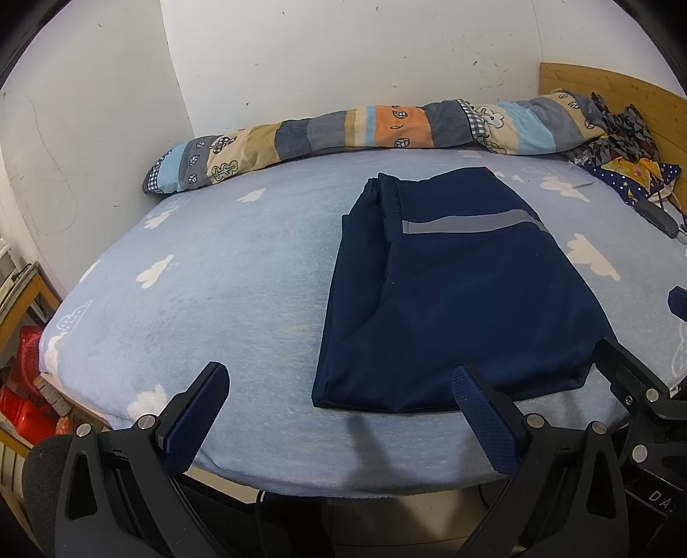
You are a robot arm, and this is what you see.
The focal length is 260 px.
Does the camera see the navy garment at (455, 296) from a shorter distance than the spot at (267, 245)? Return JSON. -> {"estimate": true}
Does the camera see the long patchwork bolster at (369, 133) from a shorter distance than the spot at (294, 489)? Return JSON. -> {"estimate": false}
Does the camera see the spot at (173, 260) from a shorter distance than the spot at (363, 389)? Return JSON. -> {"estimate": false}
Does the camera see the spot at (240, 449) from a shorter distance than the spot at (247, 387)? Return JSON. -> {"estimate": true}
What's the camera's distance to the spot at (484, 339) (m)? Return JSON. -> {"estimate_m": 0.170}
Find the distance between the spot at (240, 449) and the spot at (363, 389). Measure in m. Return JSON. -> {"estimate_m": 0.111}
